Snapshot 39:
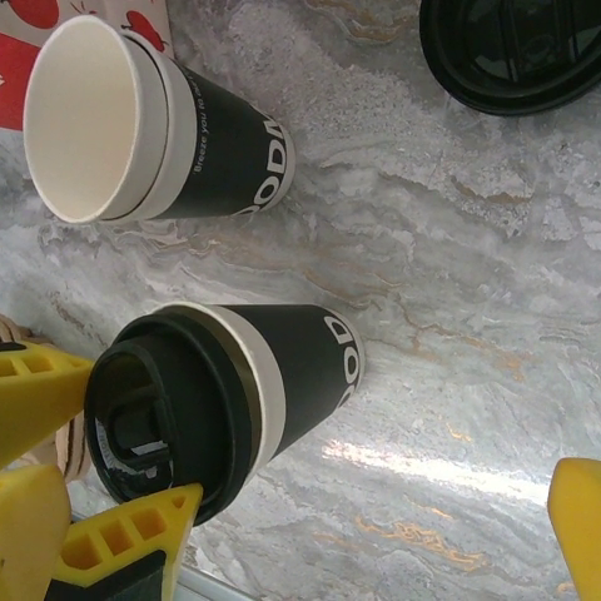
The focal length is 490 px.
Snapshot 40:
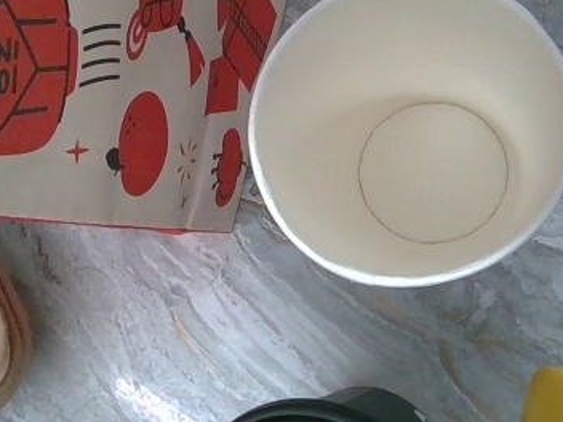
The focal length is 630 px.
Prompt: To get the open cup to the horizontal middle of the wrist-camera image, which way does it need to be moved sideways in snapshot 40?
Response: left

